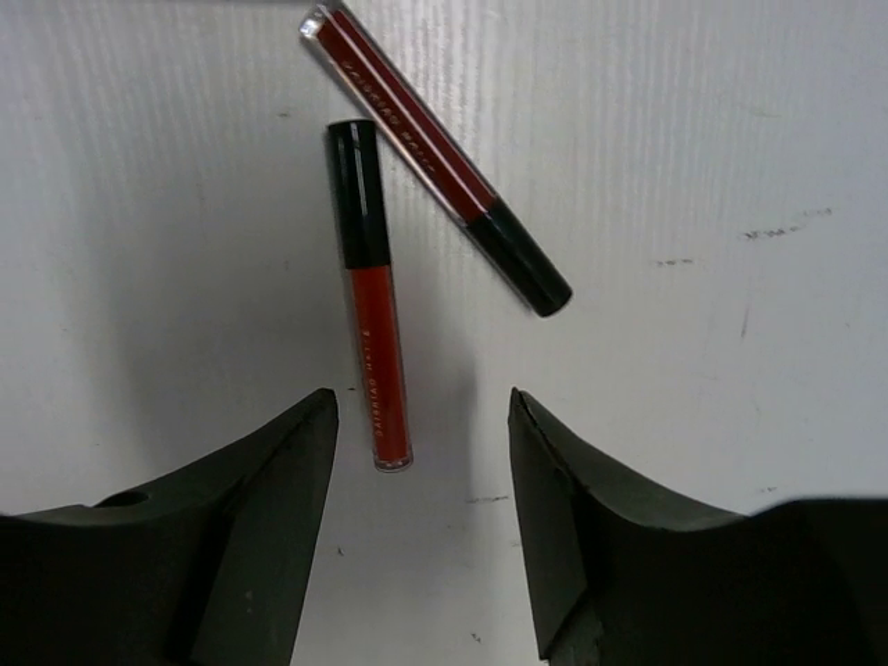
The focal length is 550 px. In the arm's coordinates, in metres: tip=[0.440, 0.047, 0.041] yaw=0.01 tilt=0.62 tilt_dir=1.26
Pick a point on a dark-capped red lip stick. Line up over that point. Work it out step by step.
Dark-capped red lip stick: pixel (330, 28)
Where the gripper would land: (408, 374)
Gap right in the image: about -0.019 m
Gap up in the image: about 0.094 m
Image right, in the arm's axes = (cos(yaw), sin(yaw)) = (cos(0.01), sin(0.01)) = (1.000, 0.010)
Image up, in the arm's axes = (-sin(yaw), cos(yaw)) = (-0.010, 1.000)
Move = gap right * image right + gap up * image up = -0.019 * (1.000, 0.010) + 0.094 * (-0.010, 1.000) = (-0.020, 0.094) m
Target = tip + move = (0.440, 0.047) + (-0.020, 0.094) = (0.420, 0.141) m
Distance to move = sqrt((-0.020)^2 + 0.094^2) = 0.096 m
Lined up before the move (within 0.02 m)? 0.096 >= 0.02, so no
